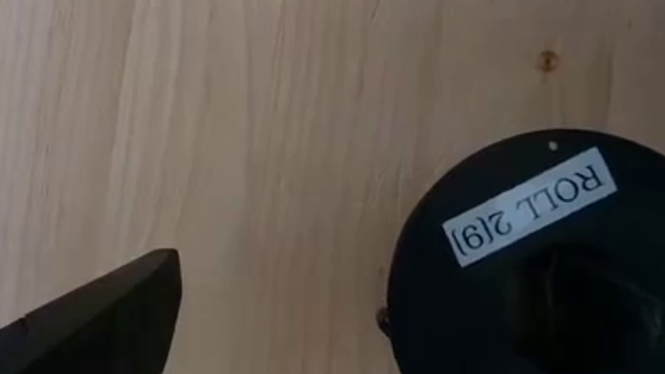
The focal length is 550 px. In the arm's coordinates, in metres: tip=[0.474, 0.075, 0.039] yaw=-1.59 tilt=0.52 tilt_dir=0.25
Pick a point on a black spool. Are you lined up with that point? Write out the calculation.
Black spool: at (580, 303)
Where the gripper would land: (379, 276)
Gap right in the picture ~ 0.037 m
Gap up in the picture ~ -0.004 m
Picture right, in the arm's axes = (cos(yaw), sin(yaw)) = (cos(-1.59), sin(-1.59)) = (-0.019, -1.000)
Picture up, in the arm's axes = (-sin(yaw), cos(yaw)) = (1.000, -0.019)
Move = gap right * picture right + gap up * picture up = 0.037 * (-0.019, -1.000) + (-0.004) * (1.000, -0.019) = (-0.005, -0.037) m
Goal = tip + move = (0.474, 0.075) + (-0.005, -0.037) = (0.469, 0.038) m
Distance to move = sqrt((-0.005)**2 + (-0.037)**2) = 0.037 m
Lined up (within 0.02 m)? 0.037 >= 0.02, so no
